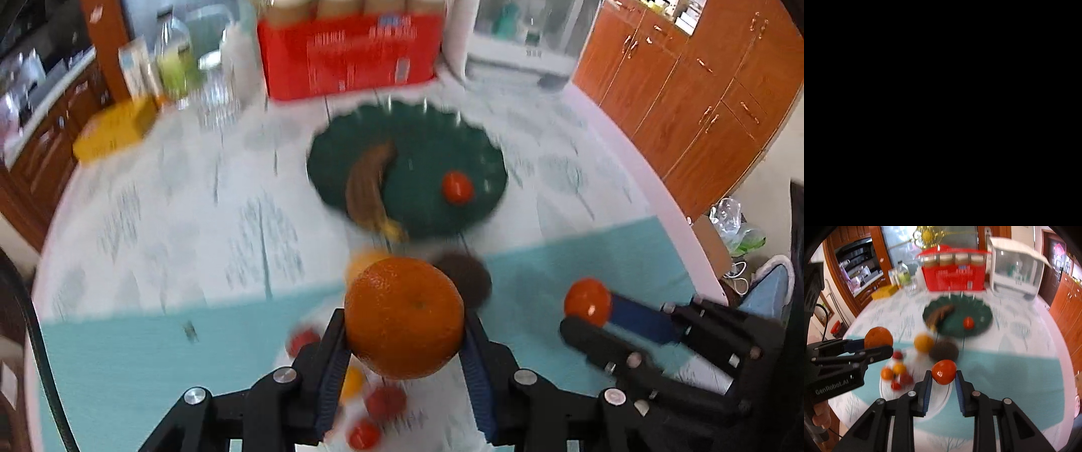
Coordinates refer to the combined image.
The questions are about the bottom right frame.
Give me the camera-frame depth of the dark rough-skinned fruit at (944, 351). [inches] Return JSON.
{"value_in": 9.1}
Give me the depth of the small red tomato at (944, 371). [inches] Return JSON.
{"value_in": 4.4}
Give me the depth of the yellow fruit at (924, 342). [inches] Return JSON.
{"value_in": 10.4}
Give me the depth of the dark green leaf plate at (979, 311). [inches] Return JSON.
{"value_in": 14.0}
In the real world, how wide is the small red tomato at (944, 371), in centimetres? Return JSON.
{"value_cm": 2.8}
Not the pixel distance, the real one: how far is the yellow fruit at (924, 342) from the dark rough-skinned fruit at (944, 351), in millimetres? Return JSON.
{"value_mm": 63}
